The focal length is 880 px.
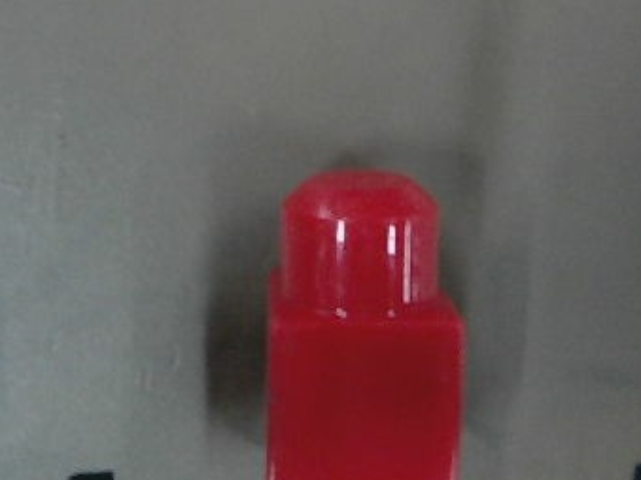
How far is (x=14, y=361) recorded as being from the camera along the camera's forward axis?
0.170 m

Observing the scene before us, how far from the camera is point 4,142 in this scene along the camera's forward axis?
0.524 ft

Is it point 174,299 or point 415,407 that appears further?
point 174,299

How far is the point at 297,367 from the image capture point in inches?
5.55

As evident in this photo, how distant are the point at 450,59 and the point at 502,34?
0.010 m

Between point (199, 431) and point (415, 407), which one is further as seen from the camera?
point (199, 431)

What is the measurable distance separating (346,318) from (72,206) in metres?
0.058

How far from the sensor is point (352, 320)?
5.56 inches

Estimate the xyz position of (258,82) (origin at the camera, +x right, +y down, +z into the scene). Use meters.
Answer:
(-0.011, -0.029, 0.160)

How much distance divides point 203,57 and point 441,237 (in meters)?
0.056

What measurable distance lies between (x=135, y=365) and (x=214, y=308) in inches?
0.75

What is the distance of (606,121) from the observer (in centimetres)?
16.5

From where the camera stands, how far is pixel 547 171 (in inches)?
6.58

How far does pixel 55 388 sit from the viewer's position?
0.172 meters

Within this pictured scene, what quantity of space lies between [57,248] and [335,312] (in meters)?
0.057

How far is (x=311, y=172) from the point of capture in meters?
0.165

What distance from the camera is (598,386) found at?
178 mm

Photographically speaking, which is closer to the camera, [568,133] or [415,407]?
[415,407]

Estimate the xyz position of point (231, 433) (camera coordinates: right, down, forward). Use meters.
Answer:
(-0.018, 0.038, 0.177)

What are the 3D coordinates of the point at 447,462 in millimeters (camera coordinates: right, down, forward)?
(21, 36, 146)
